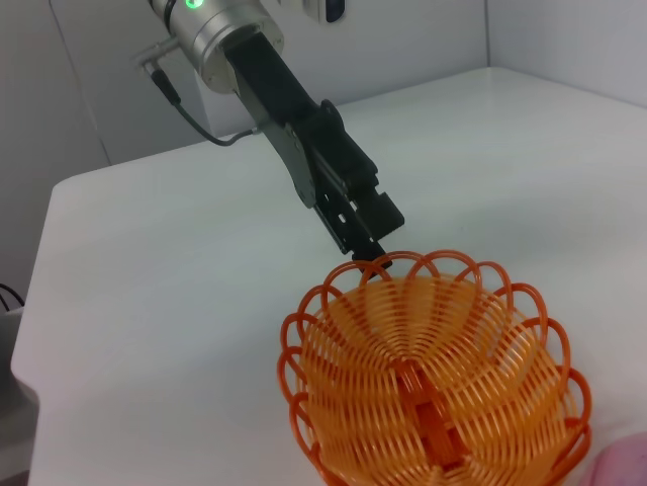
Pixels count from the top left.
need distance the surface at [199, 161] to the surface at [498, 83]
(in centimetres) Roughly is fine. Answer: about 39 centimetres
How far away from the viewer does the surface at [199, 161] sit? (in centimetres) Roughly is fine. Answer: about 73 centimetres
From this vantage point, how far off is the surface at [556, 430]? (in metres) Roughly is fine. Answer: about 0.25 metres
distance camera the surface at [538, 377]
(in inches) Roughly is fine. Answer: about 11 inches
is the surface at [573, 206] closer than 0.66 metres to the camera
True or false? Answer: true
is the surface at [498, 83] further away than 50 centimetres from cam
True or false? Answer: true
